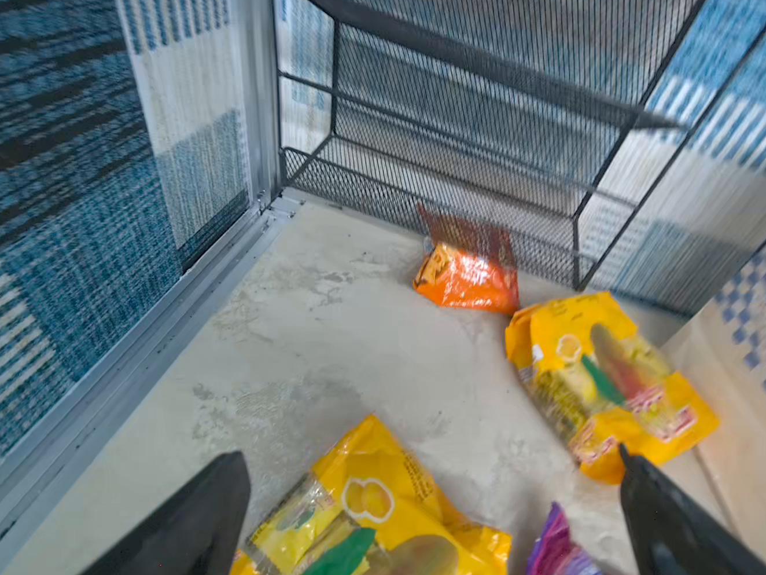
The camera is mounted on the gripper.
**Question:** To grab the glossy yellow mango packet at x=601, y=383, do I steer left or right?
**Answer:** Hmm, right.

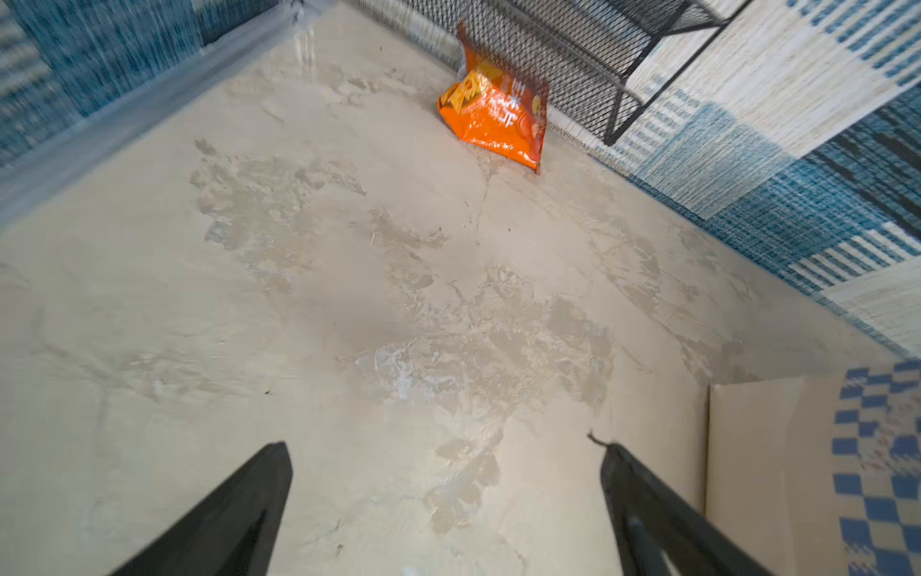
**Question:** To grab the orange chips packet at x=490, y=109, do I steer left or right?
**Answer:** Hmm, right.

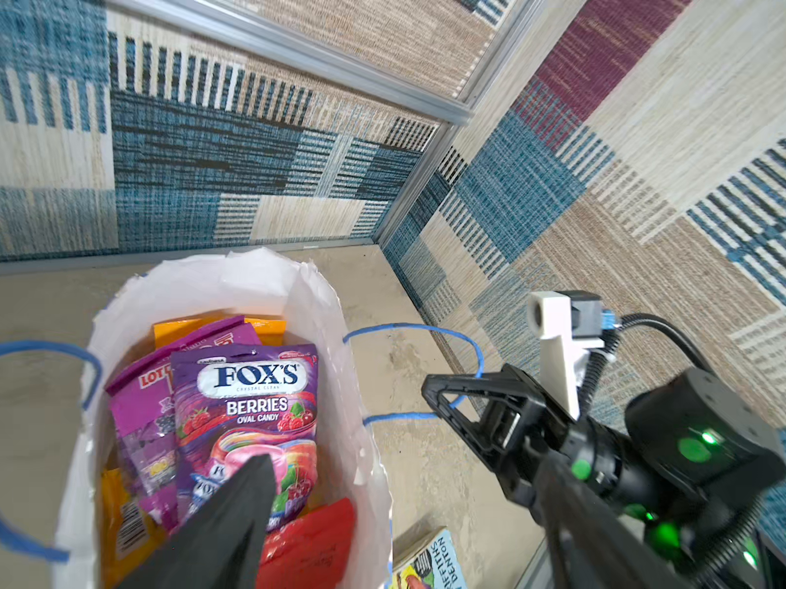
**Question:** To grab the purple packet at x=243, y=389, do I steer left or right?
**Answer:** Hmm, left.

